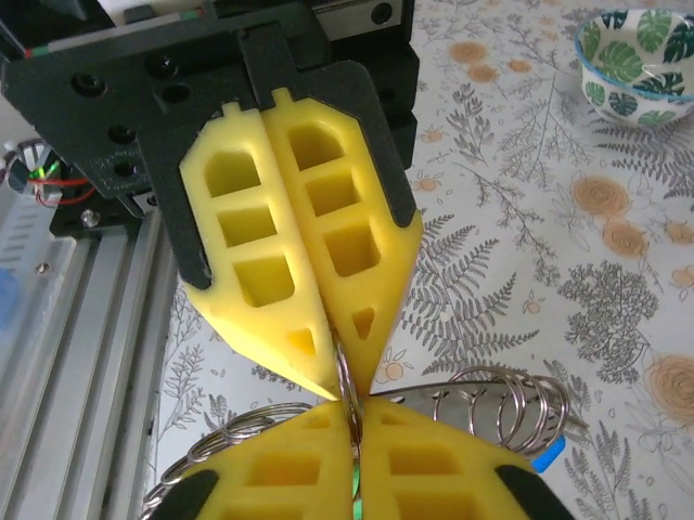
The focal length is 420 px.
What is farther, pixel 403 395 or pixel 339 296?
pixel 403 395

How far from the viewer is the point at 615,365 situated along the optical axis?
0.812 ft

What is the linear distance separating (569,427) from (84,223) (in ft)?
1.189

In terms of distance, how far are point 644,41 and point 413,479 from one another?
45.4 centimetres

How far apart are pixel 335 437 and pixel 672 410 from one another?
0.246 m

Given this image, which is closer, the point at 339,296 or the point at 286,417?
the point at 339,296

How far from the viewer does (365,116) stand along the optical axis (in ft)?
0.304

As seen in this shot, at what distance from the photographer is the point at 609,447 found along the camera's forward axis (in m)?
0.224

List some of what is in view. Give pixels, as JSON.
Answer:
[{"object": "keyring", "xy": [488, 379]}]

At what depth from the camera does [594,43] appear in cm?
36.3

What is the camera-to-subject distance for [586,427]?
22.6 cm

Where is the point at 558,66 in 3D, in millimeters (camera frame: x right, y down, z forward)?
(206, -190, 413)

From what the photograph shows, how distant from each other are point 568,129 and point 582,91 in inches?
2.32

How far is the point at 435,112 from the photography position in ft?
1.273

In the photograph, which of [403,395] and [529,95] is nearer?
[403,395]

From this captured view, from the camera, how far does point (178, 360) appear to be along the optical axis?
27.0 centimetres

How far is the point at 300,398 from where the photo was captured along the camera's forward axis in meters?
0.251

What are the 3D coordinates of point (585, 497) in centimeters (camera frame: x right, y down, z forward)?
(11.9, 12.1, 21.2)
